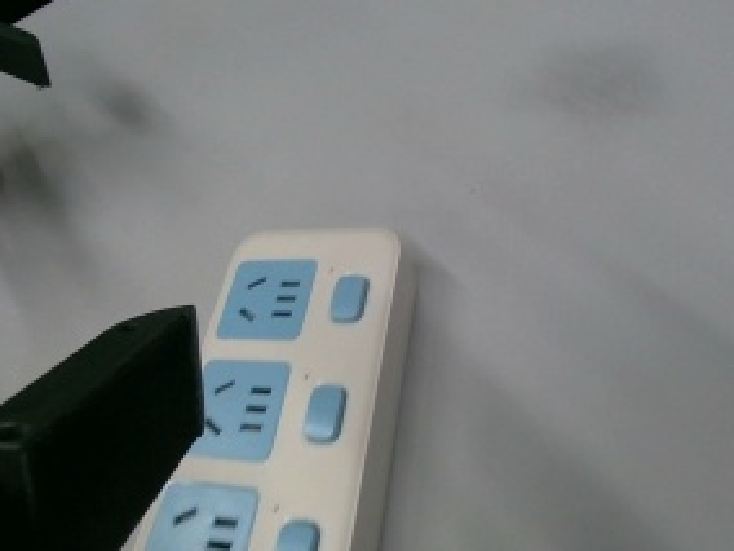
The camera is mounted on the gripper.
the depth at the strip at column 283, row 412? 0.186 m
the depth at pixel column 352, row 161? 0.282 m
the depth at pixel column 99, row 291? 0.288 m
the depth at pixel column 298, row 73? 0.335 m
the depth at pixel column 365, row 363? 0.187 m
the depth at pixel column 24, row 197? 0.350 m
